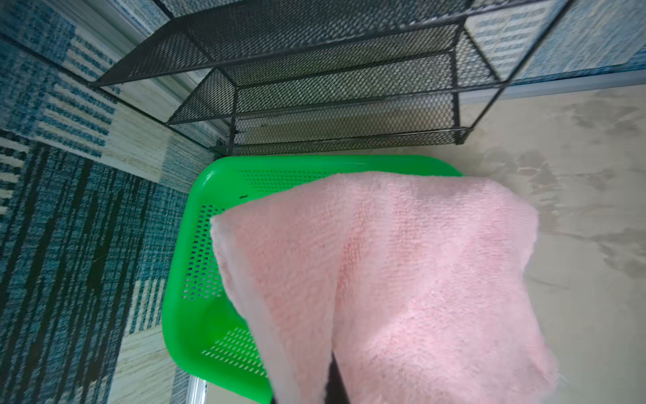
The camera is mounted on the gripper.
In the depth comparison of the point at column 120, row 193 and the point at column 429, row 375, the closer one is the point at column 429, row 375.
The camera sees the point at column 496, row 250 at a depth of 16.1 cm.
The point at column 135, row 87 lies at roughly 33.7 cm from the camera.
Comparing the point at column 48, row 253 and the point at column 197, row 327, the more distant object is the point at column 197, row 327.
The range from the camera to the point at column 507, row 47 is 29.7 cm.
